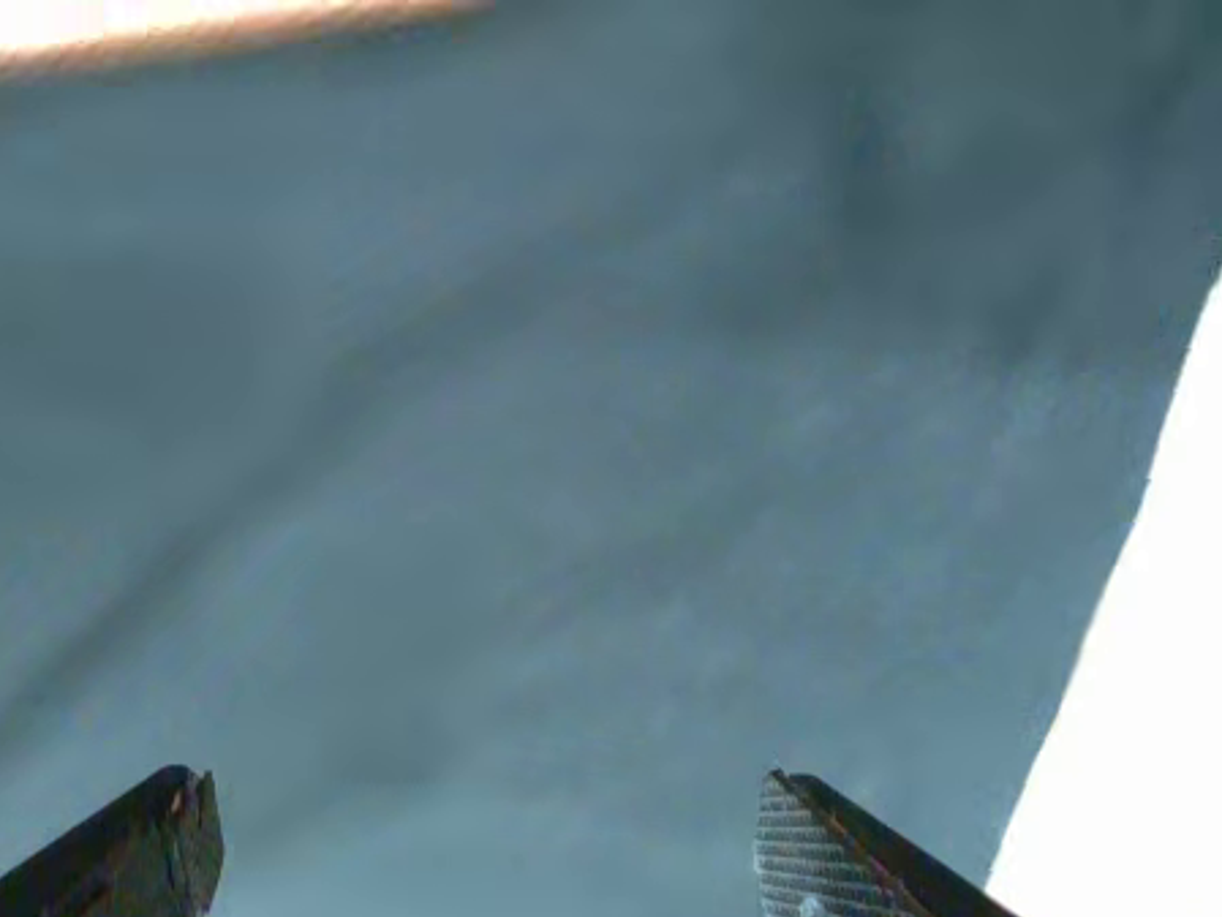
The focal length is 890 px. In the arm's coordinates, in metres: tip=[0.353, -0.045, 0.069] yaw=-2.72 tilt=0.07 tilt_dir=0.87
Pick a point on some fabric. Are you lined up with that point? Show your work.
Fabric: pixel (444, 463)
Spot straight below the gripper: (516, 481)
Gap right in the image ≈ -0.014 m
Gap up in the image ≈ 0.003 m
Image right, in the arm's axes = (cos(yaw), sin(yaw)) = (cos(-2.72), sin(-2.72)) = (-0.912, -0.409)
Image up, in the arm's axes = (-sin(yaw), cos(yaw)) = (0.409, -0.912)
Move = gap right * image right + gap up * image up = -0.014 * (-0.912, -0.409) + 0.003 * (0.409, -0.912) = (0.014, 0.003) m
New position = tip + move = (0.353, -0.045) + (0.014, 0.003) = (0.367, -0.042) m
Distance to move = sqrt(0.014^2 + 0.003^2) = 0.014 m
Lined up (within 0.02 m)? 0.014 < 0.02, so yes
